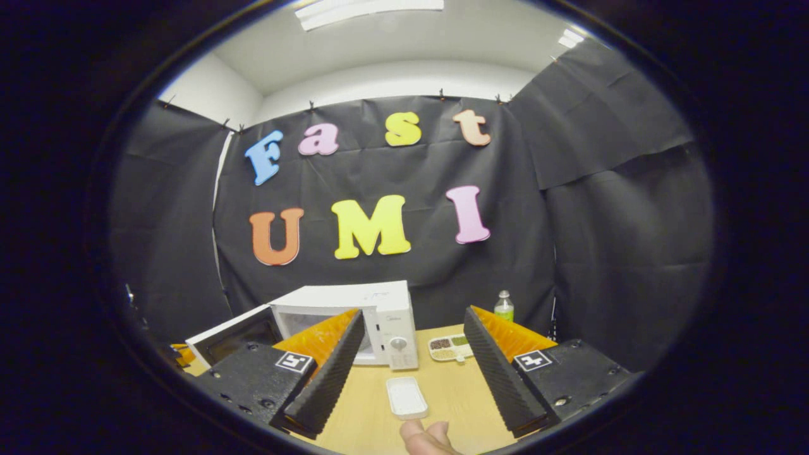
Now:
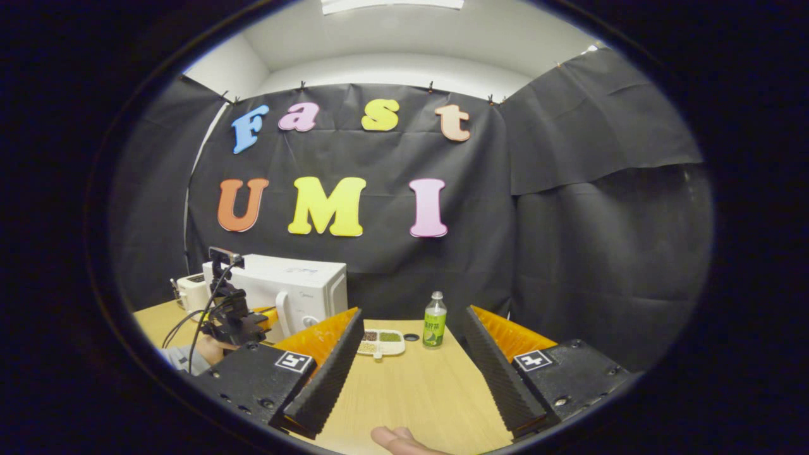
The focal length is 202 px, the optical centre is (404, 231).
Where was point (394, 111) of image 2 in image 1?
[415, 123]
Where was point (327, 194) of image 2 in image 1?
[368, 216]
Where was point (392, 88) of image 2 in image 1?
[406, 100]
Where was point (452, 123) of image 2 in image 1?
[472, 128]
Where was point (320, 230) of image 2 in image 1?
[368, 251]
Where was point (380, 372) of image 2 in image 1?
[470, 374]
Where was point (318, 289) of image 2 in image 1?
[404, 311]
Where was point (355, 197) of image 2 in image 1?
[397, 214]
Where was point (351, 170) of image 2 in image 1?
[387, 188]
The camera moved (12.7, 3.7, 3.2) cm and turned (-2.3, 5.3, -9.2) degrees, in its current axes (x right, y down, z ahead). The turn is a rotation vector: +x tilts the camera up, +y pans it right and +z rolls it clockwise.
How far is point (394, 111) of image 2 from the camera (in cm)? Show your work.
Same point in image 1: (415, 123)
Lens distortion: too large to triangulate
Estimated depth ≈ 91.0 cm
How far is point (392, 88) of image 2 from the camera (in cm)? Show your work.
Same point in image 1: (406, 100)
Lens distortion: too large to triangulate
Estimated depth ≈ 90.2 cm
